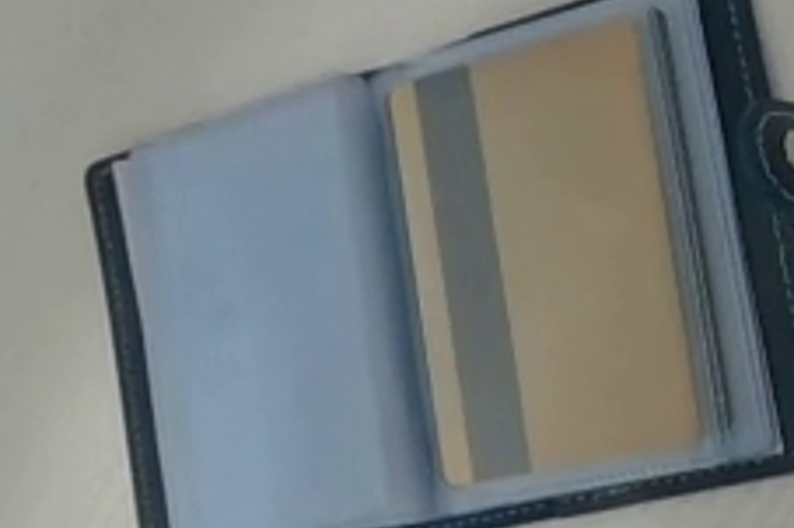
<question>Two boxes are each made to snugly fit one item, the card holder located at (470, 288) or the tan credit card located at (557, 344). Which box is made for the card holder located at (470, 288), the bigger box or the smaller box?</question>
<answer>the bigger box</answer>
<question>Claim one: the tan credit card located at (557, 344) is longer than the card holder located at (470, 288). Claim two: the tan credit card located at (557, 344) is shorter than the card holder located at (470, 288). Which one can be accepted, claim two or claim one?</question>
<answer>claim two</answer>
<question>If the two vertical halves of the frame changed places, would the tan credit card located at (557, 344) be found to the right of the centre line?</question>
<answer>no</answer>
